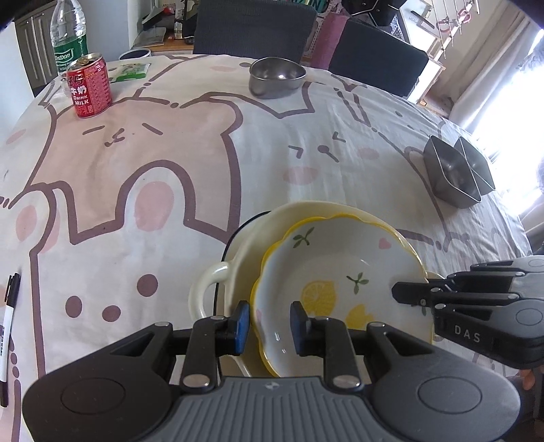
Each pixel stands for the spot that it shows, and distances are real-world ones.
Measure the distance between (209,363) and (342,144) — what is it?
0.366 metres

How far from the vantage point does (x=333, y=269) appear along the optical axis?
0.198 meters

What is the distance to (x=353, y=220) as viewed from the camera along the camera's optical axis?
0.629ft

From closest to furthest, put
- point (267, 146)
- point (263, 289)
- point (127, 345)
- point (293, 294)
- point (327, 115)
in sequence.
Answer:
1. point (127, 345)
2. point (263, 289)
3. point (293, 294)
4. point (267, 146)
5. point (327, 115)

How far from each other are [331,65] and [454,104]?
2.216m

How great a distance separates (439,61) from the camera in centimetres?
146.4

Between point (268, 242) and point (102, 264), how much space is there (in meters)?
0.165

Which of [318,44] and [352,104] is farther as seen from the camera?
[318,44]

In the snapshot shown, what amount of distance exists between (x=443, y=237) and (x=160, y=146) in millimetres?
422

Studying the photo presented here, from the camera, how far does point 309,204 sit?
191 millimetres

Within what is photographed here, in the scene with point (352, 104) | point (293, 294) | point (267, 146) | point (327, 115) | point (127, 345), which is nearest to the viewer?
point (127, 345)

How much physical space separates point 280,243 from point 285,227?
0.057ft

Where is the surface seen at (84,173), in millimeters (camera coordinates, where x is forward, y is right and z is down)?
(240, -230, -92)

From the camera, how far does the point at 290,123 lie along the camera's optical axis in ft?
1.150

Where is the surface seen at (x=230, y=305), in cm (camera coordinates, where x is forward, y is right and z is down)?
(16.0, -2.6, 3.6)

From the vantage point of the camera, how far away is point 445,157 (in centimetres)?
39.8

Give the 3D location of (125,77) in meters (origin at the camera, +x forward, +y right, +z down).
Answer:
(0.335, -0.271, -0.320)

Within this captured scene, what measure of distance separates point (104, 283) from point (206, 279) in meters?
0.124

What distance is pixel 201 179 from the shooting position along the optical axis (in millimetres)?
272

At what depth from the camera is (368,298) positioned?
0.197 m

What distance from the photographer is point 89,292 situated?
0.635ft

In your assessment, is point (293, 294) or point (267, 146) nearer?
point (293, 294)

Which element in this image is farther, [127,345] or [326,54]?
[326,54]
